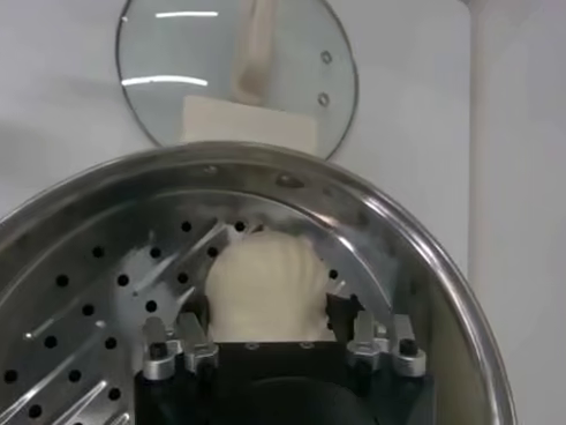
Input: So how far away from us is the point at <512, 358> in this picture? No need to be exact. Don't use digits.
Output: Forty-four centimetres.
Input: what is distance of the point at <423, 285> to the camera
No need to be exact. Don't use digits.
Output: Twenty-three centimetres.
Input: By how much does the camera's distance to the point at <76, 124> exceed its distance to the point at <121, 389>? No need to be exact. Don't use digits.
Output: Sixteen centimetres.
Input: Let me know how far beyond the point at <420, 318> the point at <73, 69> sits along the viewing direction. No need to be exact. Don't use digits.
Output: Fourteen centimetres.
